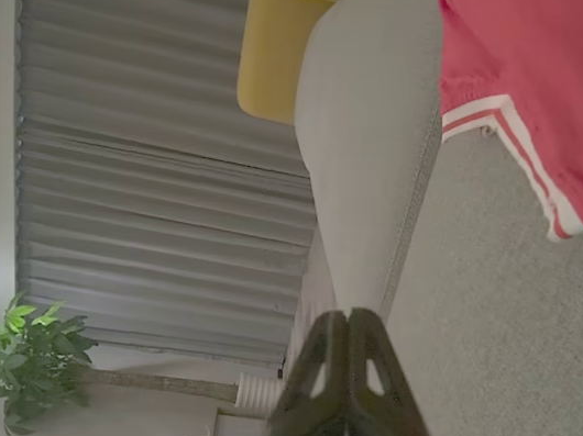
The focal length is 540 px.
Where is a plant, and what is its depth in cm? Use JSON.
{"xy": [35, 359], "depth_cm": 319.4}
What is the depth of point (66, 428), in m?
3.31
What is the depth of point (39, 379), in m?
3.21
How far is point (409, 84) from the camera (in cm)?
58.8
